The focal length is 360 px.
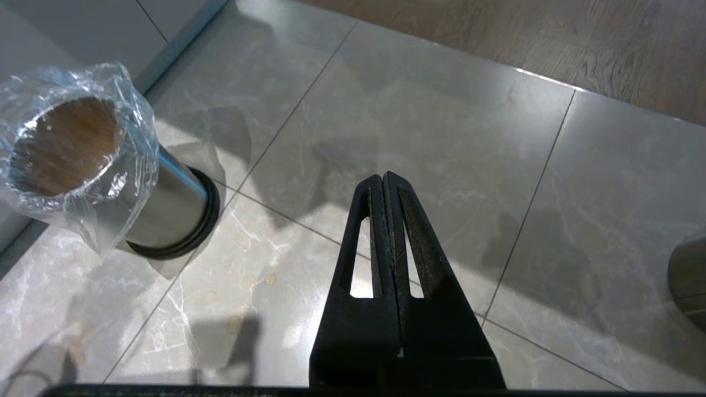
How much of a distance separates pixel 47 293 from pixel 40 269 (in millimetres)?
64

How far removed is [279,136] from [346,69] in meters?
0.249

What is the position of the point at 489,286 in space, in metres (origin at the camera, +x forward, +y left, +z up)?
(0.675, -0.254, -0.165)

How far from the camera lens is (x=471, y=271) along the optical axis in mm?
689

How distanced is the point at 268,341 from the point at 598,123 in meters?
0.840

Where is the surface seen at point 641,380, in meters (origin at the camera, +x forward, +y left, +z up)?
(0.595, -0.481, -0.304)

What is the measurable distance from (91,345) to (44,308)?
15.2 cm

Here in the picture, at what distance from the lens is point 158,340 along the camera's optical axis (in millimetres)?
700

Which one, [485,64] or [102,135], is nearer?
[102,135]

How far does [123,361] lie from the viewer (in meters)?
0.691

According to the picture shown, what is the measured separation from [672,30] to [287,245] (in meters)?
1.050

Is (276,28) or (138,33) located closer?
(138,33)

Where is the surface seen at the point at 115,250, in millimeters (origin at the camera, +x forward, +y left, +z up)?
(785, 538, -113)

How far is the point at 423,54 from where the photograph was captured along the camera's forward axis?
0.905m

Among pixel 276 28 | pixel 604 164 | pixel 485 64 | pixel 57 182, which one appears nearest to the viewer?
pixel 57 182

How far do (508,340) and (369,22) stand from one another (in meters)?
0.839

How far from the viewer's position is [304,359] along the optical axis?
0.659 metres

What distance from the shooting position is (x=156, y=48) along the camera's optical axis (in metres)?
0.850

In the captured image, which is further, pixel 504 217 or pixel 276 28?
pixel 276 28

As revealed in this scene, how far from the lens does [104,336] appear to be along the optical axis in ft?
2.340

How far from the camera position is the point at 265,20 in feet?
3.293

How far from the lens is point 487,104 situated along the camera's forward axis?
83.0cm

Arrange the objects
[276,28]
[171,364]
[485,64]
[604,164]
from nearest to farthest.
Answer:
[171,364], [604,164], [485,64], [276,28]
